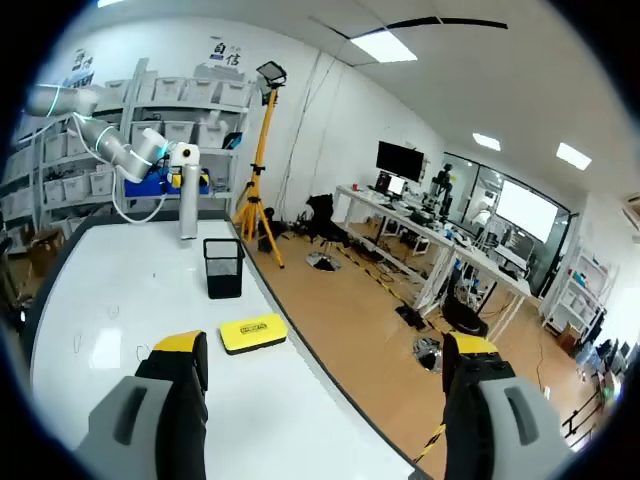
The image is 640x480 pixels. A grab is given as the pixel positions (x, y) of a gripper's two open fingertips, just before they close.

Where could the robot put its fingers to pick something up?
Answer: [[201, 261], [245, 260]]

